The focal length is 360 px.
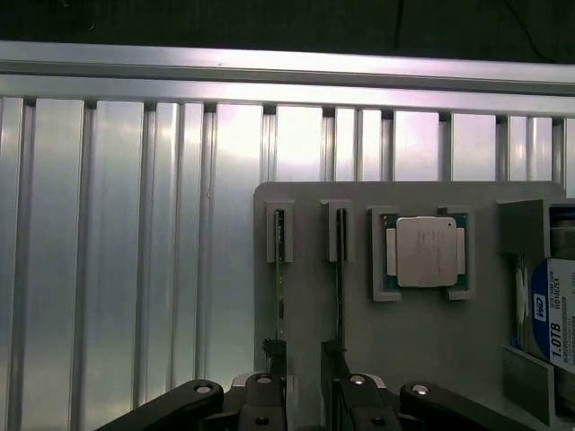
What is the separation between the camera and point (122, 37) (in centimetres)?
107.4

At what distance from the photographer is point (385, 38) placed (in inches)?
43.73

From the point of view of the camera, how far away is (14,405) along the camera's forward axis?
22.7 cm

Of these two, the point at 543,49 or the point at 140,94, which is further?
the point at 543,49

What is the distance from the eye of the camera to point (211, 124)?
0.24 meters

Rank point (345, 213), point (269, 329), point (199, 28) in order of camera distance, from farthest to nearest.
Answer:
point (199, 28), point (269, 329), point (345, 213)

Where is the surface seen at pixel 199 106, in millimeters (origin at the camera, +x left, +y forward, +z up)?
(58, 235, 76)

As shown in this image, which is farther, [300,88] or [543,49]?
[543,49]

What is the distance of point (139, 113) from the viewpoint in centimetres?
23.4

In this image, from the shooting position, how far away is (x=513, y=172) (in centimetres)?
24.1

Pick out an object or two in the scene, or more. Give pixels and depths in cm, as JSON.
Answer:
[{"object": "grey holder plate", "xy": [404, 358], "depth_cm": 22.6}, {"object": "square silver CPU chip", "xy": [424, 253], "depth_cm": 21.5}, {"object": "ribbed metal table", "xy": [117, 251], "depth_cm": 23.0}]

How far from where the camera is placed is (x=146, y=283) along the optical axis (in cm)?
23.1

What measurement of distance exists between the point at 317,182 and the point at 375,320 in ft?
0.31

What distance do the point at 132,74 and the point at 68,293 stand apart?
15.1 centimetres

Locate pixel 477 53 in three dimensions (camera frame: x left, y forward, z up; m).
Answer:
(-0.614, 1.126, 0.535)

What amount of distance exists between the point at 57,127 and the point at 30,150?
0.077 feet

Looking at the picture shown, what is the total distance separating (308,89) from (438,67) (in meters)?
0.09

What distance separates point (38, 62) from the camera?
0.23m
